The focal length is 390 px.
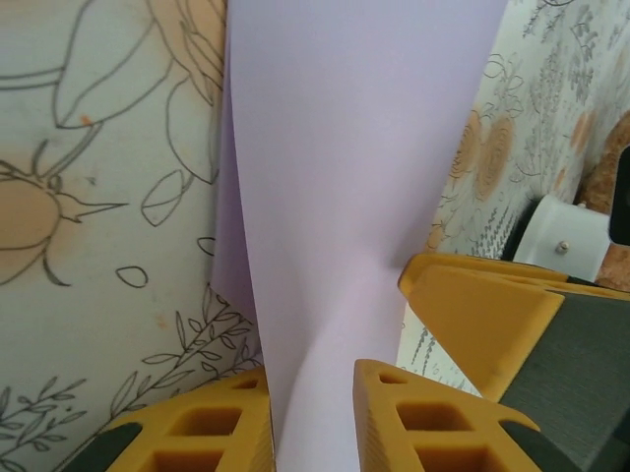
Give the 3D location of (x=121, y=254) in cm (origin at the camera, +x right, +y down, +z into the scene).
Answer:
(-3.1, 0.3, 6.3)

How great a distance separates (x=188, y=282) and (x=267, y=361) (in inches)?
1.27

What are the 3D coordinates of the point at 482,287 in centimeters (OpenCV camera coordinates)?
(5.1, 1.5, 11.3)

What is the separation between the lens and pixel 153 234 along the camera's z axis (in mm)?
66

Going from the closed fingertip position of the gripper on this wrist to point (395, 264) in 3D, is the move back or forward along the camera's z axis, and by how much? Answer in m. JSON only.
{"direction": "forward", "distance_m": 0.044}

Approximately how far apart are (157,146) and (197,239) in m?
0.019

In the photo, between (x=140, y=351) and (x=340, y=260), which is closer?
(x=140, y=351)

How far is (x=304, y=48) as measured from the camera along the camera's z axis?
0.248 ft

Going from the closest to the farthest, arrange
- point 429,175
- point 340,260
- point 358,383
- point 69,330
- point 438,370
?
point 69,330 < point 358,383 < point 340,260 < point 429,175 < point 438,370

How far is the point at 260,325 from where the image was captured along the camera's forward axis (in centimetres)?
9.1

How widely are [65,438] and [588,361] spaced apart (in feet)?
0.398

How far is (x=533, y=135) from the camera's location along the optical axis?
212 mm

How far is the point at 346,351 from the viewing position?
0.127m

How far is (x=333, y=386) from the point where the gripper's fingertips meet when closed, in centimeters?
3.5

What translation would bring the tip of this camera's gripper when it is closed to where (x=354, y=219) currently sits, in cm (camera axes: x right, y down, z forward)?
(1.0, -3.9, 1.5)

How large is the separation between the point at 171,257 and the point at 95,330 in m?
0.017

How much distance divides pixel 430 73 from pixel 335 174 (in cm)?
4.7

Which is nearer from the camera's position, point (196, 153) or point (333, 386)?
point (196, 153)

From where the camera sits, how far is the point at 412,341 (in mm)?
182

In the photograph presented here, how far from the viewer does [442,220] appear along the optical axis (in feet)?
0.518

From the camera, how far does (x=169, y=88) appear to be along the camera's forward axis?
0.059 metres

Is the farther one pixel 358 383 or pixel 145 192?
pixel 358 383

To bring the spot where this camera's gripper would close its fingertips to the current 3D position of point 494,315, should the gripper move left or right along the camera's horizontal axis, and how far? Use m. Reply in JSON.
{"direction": "right", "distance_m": 0.050}

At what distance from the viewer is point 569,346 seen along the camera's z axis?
4.01 inches

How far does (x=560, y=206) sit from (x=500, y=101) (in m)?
0.128

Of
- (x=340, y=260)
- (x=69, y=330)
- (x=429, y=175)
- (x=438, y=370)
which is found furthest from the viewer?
(x=438, y=370)

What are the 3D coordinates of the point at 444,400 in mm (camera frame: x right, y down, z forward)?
(24, 30, 70)
